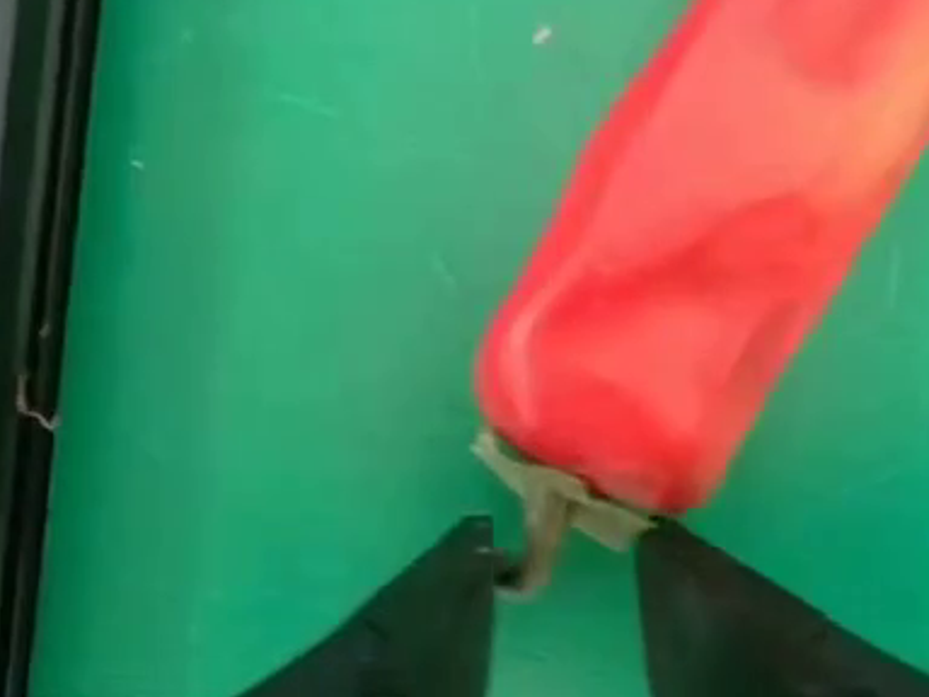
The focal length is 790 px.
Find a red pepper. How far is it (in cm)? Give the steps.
Position in the image: (748, 158)
Edge pixels: (616, 109), (850, 258)
Apparent size = sqrt((850 - 616)^2 + (258 - 109)^2) = 277 px
True size: about 3.3 cm
Distance = focal length * true size / apparent size = 790 * 3.3 / 277 = 9.4 cm
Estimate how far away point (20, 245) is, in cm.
10.7
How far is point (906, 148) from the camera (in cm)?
8.8
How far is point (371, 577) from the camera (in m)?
0.11
